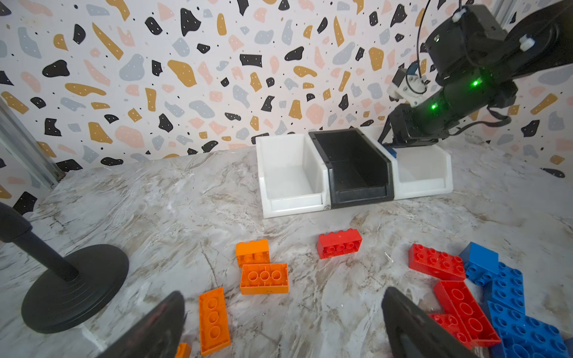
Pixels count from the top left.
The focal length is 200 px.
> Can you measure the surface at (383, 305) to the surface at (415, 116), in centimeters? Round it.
37
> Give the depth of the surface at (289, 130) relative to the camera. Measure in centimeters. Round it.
61
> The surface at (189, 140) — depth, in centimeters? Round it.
55
